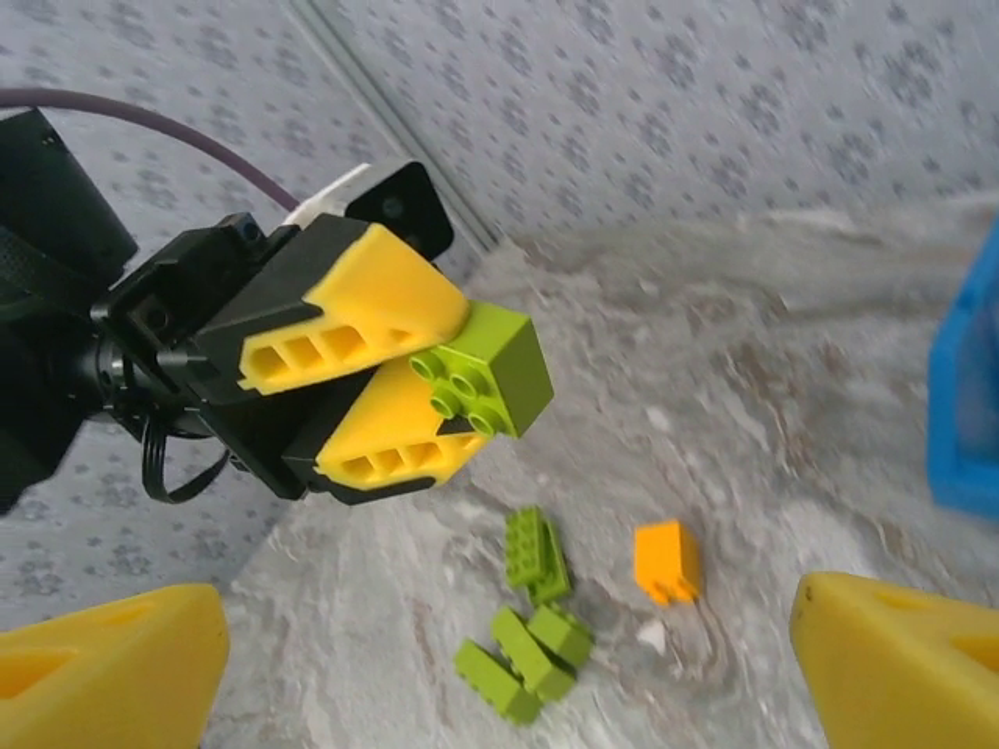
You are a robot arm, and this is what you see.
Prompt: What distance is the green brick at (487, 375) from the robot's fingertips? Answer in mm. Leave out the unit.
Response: 73

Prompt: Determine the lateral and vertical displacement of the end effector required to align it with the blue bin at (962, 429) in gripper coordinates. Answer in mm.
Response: 218 to the right; 73 down

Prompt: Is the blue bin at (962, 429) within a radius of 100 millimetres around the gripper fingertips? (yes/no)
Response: no

